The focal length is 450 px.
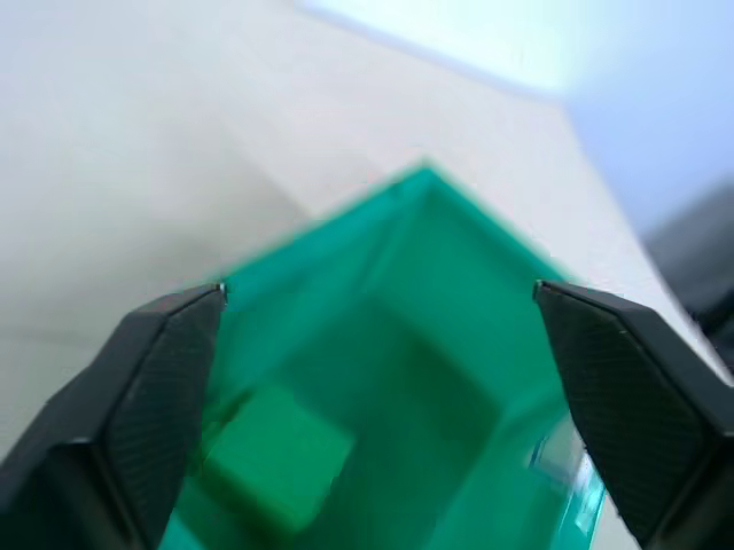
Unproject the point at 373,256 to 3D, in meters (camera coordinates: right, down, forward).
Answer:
(0.006, -0.010, 0.236)

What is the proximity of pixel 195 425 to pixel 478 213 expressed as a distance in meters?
0.171

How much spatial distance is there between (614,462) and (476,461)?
16.7cm

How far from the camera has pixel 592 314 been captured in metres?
0.078

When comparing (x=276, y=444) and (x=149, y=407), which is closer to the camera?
(x=149, y=407)

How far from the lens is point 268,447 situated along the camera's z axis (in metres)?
0.160

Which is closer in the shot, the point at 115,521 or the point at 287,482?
the point at 115,521

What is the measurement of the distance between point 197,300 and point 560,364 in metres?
0.074

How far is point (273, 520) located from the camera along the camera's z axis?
152 mm

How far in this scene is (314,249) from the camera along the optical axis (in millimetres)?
169

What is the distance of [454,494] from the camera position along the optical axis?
0.214 meters

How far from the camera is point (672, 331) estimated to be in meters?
0.070

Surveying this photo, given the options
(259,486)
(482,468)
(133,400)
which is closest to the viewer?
(133,400)

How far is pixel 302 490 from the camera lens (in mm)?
155

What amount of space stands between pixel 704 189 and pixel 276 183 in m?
0.888

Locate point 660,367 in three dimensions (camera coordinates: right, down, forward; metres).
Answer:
(0.042, 0.013, 0.063)

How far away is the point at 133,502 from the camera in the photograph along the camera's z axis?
0.062 m

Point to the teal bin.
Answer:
[459, 298]
